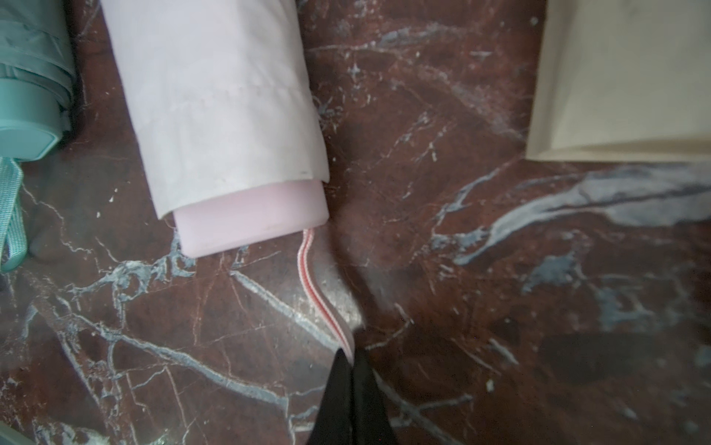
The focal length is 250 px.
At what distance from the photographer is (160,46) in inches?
3.00

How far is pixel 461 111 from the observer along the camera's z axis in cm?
8.4

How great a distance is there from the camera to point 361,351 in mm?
90

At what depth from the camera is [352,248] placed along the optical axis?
9.8 cm

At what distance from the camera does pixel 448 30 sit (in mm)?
85

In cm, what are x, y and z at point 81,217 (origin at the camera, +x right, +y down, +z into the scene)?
(-16.8, -0.1, 15.6)

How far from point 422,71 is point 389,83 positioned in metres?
0.012

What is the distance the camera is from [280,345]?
11.0cm

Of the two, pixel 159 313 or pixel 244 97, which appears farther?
pixel 159 313

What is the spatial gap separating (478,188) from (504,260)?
23 mm

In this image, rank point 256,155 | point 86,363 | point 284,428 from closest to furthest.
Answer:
point 256,155
point 284,428
point 86,363

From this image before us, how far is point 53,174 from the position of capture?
16.4 centimetres

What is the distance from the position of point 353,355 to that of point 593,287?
78 millimetres

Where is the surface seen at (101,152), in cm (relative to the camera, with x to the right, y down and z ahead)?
(-14.6, -3.6, 14.7)

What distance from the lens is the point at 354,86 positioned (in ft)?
0.314

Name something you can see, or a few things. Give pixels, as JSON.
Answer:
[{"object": "sleeved pink umbrella", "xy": [250, 219]}]

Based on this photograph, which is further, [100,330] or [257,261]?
[100,330]

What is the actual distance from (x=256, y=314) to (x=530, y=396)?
0.107 meters
